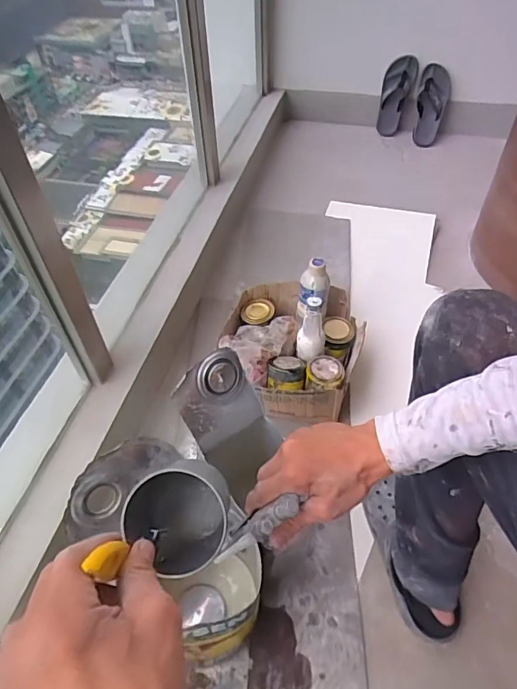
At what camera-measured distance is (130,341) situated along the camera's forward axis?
89.0 cm

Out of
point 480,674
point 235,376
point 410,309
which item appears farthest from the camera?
point 410,309

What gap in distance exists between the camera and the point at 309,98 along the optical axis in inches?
64.68

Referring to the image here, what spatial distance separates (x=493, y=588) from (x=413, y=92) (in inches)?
59.20

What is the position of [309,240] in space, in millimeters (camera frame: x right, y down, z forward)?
(138, -282, 1263)

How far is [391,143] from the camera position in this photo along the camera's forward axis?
5.573 feet

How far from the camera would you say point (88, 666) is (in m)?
0.200

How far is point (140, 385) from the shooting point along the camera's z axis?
1002mm

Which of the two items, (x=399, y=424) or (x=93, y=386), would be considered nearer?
(x=399, y=424)

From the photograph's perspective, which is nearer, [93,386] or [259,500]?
[259,500]

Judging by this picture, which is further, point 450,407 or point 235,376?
point 235,376

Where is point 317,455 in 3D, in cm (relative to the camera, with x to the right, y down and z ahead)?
(5.3, 10.0, 41.6)

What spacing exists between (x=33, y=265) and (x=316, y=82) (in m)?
1.791

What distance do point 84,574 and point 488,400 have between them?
0.331m

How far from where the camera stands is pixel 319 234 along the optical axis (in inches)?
50.35

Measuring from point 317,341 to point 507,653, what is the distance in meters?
0.560

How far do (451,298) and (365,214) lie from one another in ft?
2.968

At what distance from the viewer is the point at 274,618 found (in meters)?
0.693

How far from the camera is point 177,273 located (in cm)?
108.8

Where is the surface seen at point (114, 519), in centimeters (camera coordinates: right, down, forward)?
(-16.6, 20.1, 53.5)

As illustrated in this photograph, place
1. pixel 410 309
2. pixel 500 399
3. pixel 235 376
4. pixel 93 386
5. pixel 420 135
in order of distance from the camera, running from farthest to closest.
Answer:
pixel 420 135
pixel 410 309
pixel 93 386
pixel 235 376
pixel 500 399

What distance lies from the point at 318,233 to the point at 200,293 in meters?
0.392

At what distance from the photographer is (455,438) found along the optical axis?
0.399m
